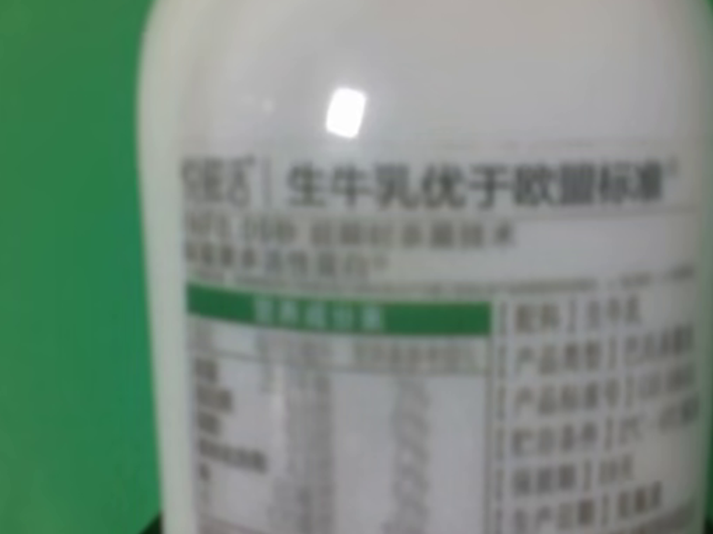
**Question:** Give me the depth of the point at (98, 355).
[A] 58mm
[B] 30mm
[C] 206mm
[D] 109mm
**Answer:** [C]

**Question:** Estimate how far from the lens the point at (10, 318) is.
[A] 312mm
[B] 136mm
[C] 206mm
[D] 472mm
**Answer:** [C]

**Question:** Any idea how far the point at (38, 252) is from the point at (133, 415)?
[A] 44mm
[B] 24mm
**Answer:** [A]

